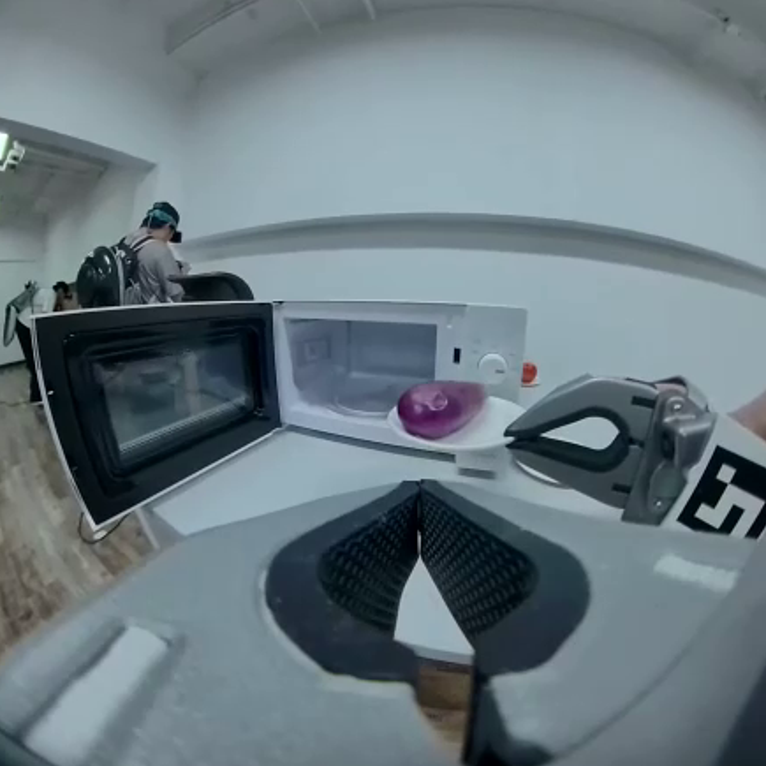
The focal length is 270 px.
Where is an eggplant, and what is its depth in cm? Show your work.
Pixel: (439, 409)
Edges: (441, 381), (441, 437)
Size in pixels = 437 - 381 = 56 px
True size ~ 4.5 cm
Distance from the camera = focal length * true size / size in pixels = 270 * 4.5 / 56 = 21.7 cm
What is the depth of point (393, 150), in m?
1.27
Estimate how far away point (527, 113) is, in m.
1.12
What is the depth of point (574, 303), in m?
1.38
